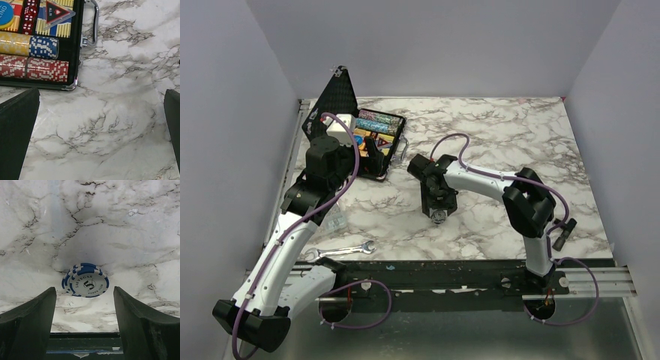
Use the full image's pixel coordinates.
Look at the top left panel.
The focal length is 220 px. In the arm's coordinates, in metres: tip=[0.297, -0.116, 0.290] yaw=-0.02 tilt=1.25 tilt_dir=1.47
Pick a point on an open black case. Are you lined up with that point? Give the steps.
Open black case: at (80, 15)
Spot straight below the gripper: (73, 129)
Error right in the picture: about -0.001 m
Error up in the picture: about 0.222 m
Picture right, in the arm's axes = (cos(yaw), sin(yaw)) = (cos(-0.02), sin(-0.02)) = (1.000, -0.020)
Picture up, in the arm's axes = (-sin(yaw), cos(yaw)) = (0.020, 1.000)
Move = error right * picture right + error up * picture up = -0.001 * (1.000, -0.020) + 0.222 * (0.020, 1.000) = (0.003, 0.222) m
Goal = tip + move = (0.297, -0.116) + (0.003, 0.222) = (0.300, 0.106) m
Distance to move = sqrt(0.003^2 + 0.222^2) = 0.222 m
Lined up (within 0.02 m)? 0.222 >= 0.02, so no
